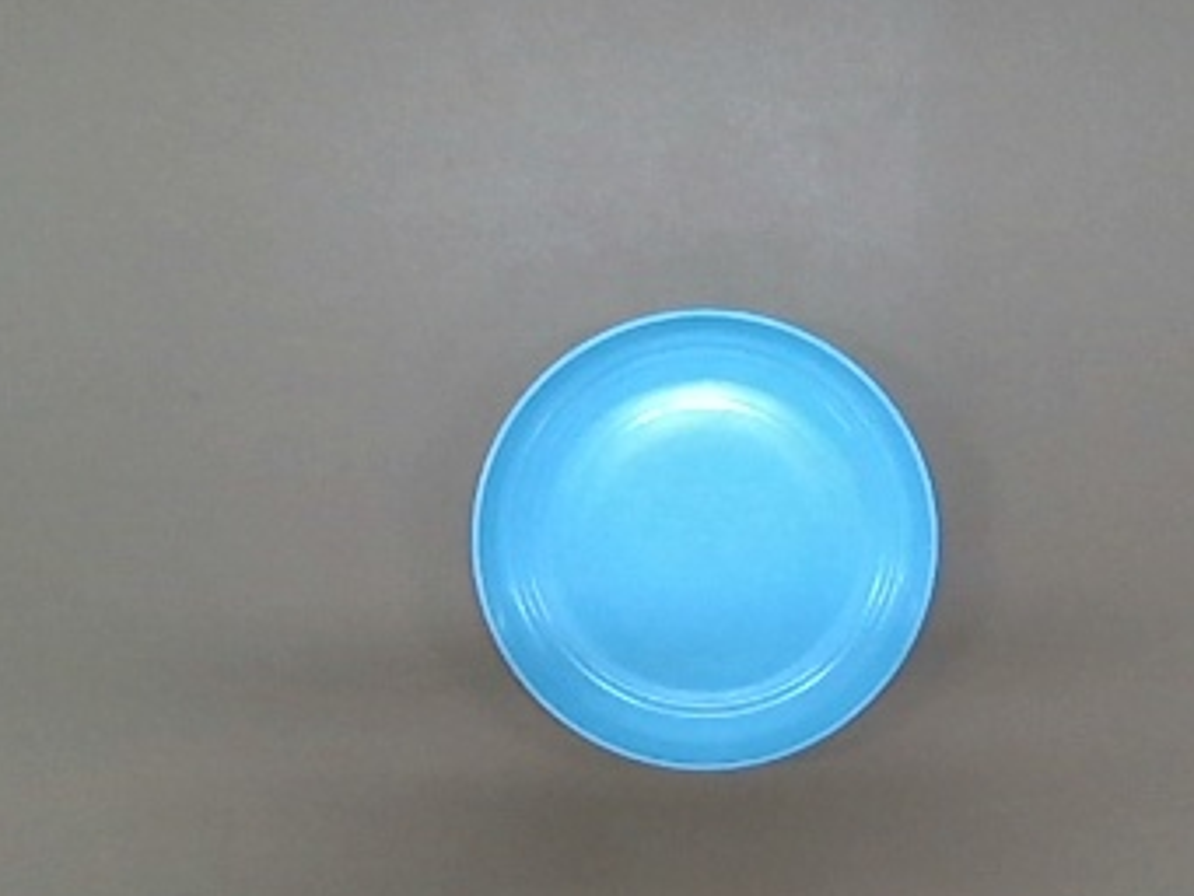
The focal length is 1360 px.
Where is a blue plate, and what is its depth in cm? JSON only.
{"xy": [705, 498], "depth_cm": 59.5}
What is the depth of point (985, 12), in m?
0.585
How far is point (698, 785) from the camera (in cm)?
61.1
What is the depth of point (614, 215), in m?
0.591
